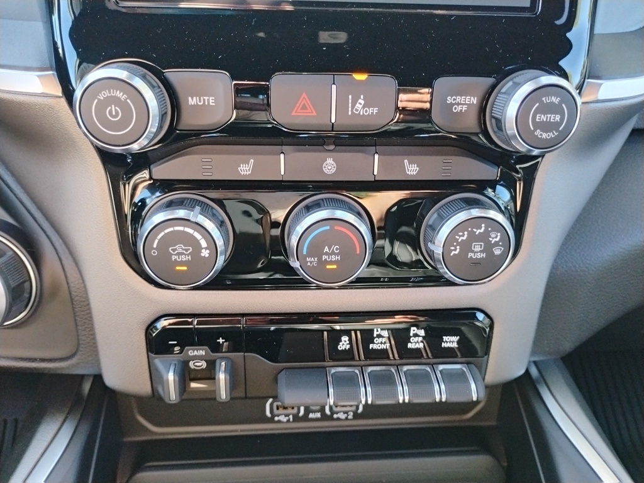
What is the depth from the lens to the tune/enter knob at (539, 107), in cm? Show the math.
Edges: (485, 112), (580, 112)
Physical size parallel to the image plane ≈ 4.4 cm
Size in the image = 580 - 485 = 95 px
Focal length ≈ 520 px
Depth = focal length × physical size / size in the image = 520 × 4.4 / 95 = 24.1 cm
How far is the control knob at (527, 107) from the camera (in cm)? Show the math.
Edges: (485, 112), (580, 112)
Physical size parallel to the image plane ≈ 4.4 cm
Size in the image = 580 - 485 = 95 px
Depth = focal length × physical size / size in the image = 520 × 4.4 / 95 = 24.1 cm
